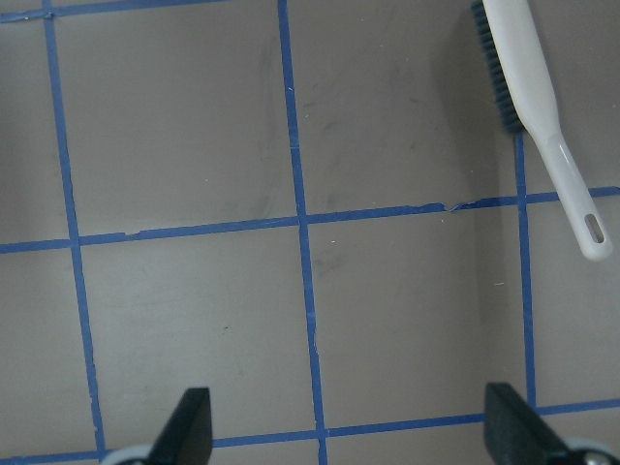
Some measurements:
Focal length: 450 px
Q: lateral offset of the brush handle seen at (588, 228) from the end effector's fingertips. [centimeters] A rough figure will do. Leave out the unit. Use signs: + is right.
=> 24
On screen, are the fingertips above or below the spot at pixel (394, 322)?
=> below
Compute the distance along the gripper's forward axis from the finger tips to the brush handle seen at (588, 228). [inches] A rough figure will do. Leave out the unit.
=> 10
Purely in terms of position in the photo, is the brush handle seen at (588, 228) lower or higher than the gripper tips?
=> higher
